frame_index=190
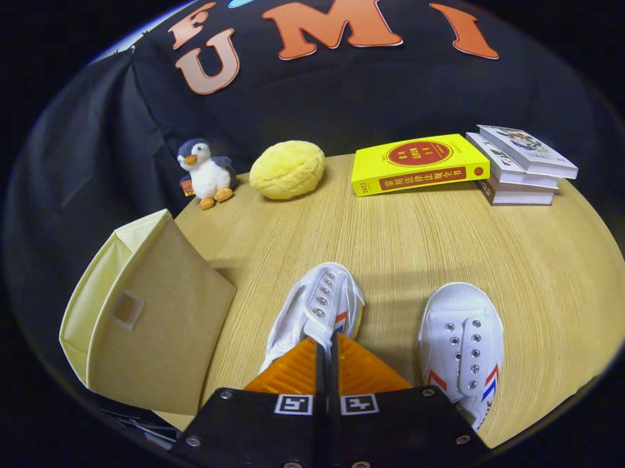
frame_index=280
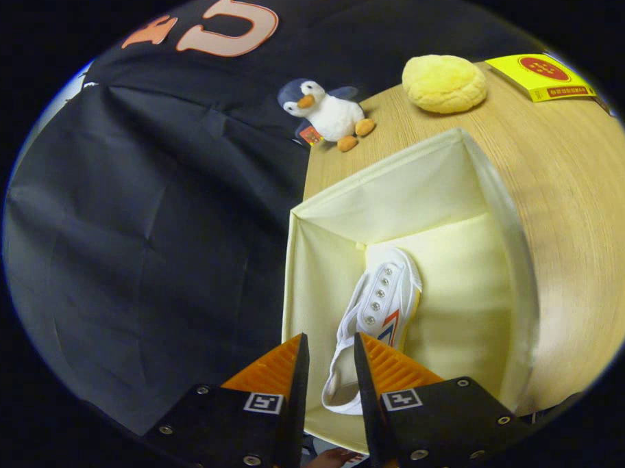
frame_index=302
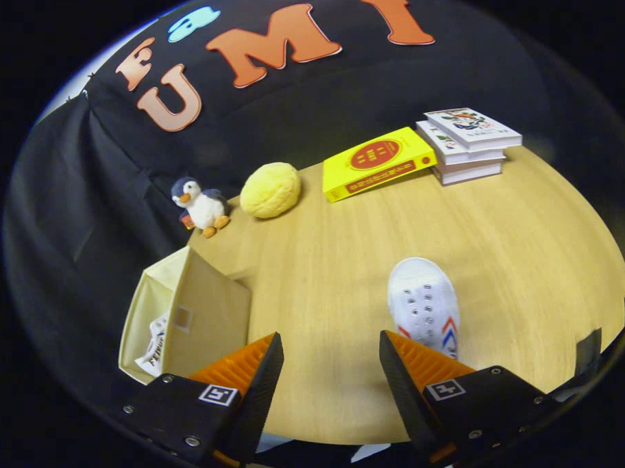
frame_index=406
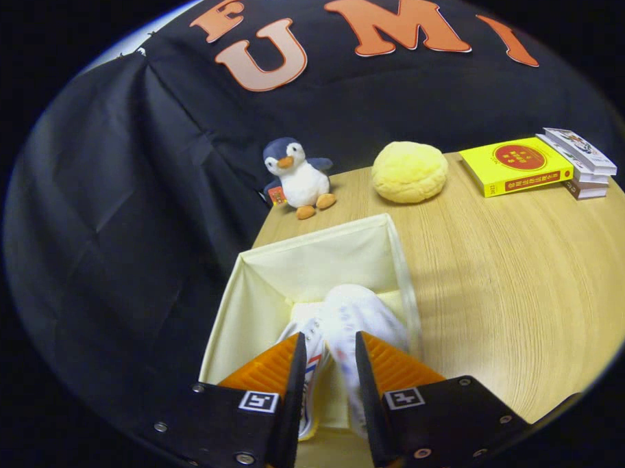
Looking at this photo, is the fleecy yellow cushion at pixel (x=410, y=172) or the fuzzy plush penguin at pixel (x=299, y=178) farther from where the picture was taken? the fuzzy plush penguin
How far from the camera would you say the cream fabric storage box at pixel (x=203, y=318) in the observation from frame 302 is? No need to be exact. 0.27 meters
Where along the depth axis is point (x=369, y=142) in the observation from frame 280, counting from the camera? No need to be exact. 0.44 meters
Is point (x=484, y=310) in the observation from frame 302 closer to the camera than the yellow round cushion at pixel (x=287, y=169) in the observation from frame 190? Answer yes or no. yes
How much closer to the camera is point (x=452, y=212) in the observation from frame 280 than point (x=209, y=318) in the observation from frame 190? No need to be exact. 0.05 meters
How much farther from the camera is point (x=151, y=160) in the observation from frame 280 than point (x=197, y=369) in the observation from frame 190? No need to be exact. 0.40 meters
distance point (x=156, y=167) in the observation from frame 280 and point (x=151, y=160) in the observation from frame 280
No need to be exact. 0.04 meters
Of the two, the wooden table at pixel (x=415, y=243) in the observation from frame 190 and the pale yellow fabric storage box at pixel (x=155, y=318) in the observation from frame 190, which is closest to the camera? the pale yellow fabric storage box
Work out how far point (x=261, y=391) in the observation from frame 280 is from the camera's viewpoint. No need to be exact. 0.07 meters
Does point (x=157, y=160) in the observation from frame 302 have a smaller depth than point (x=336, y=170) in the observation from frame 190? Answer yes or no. no
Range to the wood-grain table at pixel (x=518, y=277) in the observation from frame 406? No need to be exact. 0.23 meters
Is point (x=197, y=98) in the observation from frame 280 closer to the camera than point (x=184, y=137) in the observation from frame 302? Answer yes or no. yes
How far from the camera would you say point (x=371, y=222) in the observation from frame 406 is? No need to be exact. 0.22 meters
